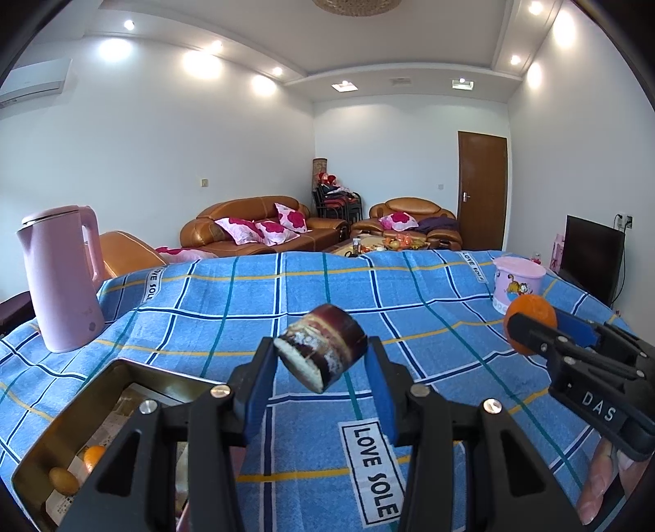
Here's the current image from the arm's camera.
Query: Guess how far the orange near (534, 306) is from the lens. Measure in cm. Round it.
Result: 12 cm or so.
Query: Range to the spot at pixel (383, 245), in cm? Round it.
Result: Somewhere near 201 cm.
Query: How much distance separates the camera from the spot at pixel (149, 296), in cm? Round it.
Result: Roughly 36 cm from the viewpoint.
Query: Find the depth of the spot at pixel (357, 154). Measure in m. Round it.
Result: About 4.00 m.
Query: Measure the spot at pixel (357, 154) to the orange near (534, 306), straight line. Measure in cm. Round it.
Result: Estimated: 451 cm.
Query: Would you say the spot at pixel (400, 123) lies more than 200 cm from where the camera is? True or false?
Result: true
